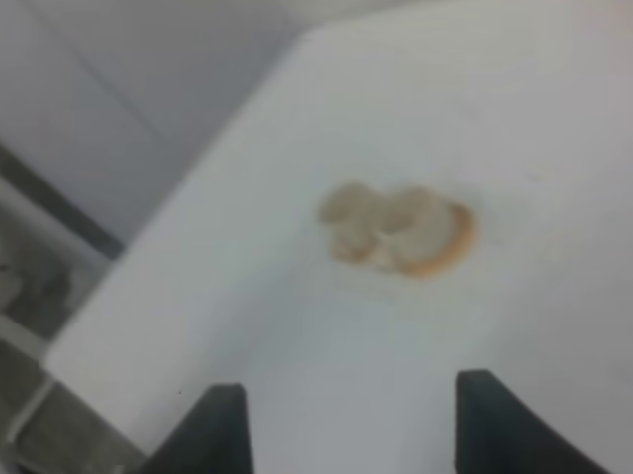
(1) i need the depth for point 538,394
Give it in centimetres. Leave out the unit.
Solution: 39.1
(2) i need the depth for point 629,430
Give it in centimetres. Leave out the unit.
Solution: 34.5
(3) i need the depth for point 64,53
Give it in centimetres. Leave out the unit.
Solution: 159.2
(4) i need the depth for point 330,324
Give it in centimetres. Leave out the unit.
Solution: 55.1
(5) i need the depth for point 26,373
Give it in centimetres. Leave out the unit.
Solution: 255.4
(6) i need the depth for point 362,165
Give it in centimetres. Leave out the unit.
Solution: 69.5
